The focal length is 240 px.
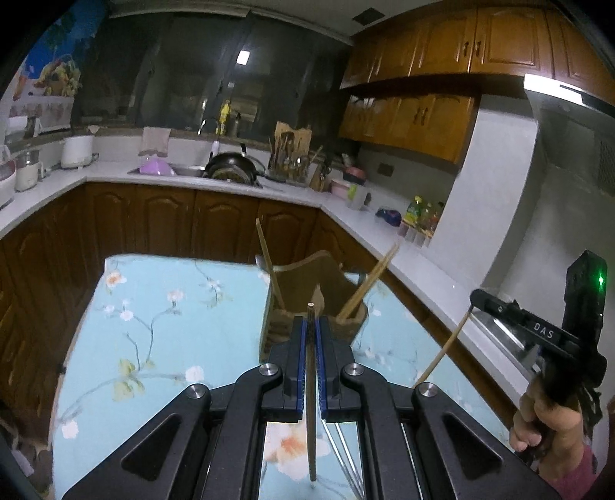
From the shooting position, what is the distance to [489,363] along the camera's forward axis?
1.399 ft

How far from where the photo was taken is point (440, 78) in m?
0.815

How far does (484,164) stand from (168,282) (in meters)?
1.179

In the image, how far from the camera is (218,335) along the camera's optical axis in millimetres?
400

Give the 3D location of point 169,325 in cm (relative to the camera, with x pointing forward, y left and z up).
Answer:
(37.7, 24.4, -11.5)

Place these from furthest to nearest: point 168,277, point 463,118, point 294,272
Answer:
point 463,118 > point 168,277 > point 294,272

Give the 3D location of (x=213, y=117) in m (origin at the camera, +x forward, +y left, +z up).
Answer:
(1.454, 0.673, 1.045)

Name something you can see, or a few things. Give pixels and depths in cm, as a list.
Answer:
- floral tablecloth [154, 330]: 35.5 cm

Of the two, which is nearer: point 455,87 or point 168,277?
point 168,277

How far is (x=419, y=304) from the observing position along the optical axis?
0.724m

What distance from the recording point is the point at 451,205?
37.52 inches

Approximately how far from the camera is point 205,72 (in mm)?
1255

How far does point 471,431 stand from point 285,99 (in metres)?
2.000

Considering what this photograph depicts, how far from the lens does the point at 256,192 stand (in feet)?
3.820

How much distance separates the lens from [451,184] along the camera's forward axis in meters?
1.183

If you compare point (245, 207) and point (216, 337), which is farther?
point (245, 207)

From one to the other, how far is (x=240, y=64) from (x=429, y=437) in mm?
2021

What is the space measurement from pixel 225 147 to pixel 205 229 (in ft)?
2.416
